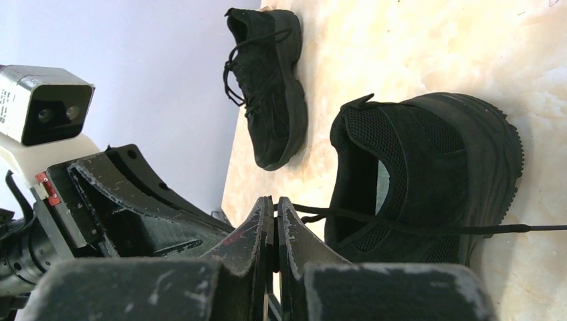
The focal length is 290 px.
**How much lateral travel brings the tool tip in line with the shoe located at 430,152, in centimetres? No need to be exact.**
9 cm to the right

